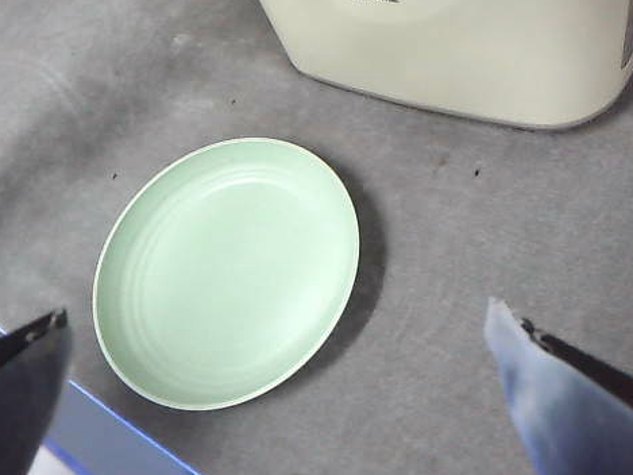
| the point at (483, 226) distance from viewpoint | 39.2 cm. |
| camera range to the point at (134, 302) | 44.3 cm. |
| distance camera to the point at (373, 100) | 46.3 cm. |
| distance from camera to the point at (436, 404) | 35.6 cm. |
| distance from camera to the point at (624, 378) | 10.6 cm. |
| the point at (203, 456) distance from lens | 38.8 cm. |
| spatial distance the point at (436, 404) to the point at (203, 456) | 14.9 cm. |
